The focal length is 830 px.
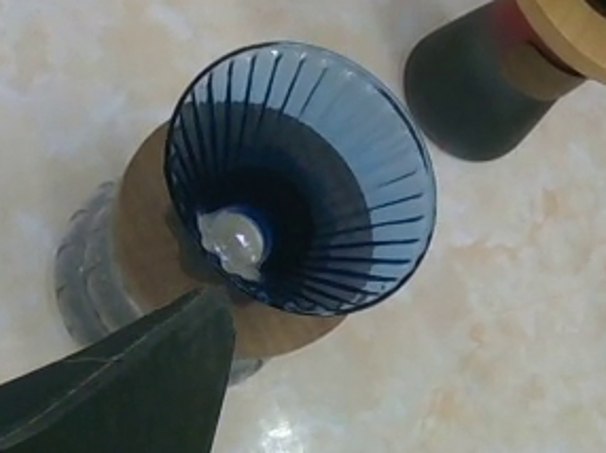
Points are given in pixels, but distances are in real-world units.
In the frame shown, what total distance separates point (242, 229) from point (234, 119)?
0.052 meters

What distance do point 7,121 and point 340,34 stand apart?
19.4 cm

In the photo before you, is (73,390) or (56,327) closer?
(73,390)

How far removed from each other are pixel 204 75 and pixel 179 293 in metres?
0.078

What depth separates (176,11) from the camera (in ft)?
1.521

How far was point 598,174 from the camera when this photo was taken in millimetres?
555

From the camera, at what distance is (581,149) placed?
0.555 meters

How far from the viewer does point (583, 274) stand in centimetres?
52.0

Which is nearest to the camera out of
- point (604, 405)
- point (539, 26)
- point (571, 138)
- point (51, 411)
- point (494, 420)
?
point (51, 411)

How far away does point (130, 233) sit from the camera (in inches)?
12.01

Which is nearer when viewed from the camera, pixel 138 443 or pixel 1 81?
pixel 138 443

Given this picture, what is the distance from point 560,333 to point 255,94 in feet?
0.943

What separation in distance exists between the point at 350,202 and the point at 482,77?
0.570 ft

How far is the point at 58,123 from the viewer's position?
41.9 centimetres

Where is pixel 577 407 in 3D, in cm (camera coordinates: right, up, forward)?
(16.6, -11.1, 48.5)

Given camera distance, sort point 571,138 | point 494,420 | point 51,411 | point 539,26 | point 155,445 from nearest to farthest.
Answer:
point 51,411 < point 155,445 < point 539,26 < point 494,420 < point 571,138

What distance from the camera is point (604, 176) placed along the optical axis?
1.827 feet

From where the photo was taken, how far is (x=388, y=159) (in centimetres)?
30.8

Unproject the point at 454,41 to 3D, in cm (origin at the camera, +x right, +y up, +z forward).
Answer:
(8.8, 10.8, 47.4)

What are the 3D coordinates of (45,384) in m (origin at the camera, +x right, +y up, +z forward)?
(-0.030, -0.019, 0.107)

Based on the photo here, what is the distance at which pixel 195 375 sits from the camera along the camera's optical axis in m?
0.138

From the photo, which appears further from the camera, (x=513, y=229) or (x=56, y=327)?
(x=513, y=229)

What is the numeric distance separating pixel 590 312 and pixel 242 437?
0.241 meters
